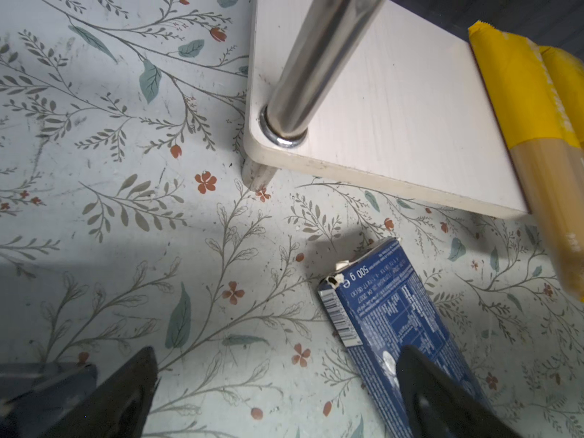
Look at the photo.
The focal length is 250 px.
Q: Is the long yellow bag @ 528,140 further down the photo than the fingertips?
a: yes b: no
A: b: no
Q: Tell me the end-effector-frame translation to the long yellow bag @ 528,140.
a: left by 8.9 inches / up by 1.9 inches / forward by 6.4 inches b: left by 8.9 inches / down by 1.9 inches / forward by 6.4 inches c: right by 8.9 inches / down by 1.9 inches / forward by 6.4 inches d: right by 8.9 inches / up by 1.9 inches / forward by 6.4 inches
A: d: right by 8.9 inches / up by 1.9 inches / forward by 6.4 inches
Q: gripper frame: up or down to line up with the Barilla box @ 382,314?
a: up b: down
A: b: down
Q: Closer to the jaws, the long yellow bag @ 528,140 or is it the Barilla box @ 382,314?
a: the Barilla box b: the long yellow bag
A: a: the Barilla box
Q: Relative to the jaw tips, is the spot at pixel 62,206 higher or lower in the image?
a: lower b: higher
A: b: higher
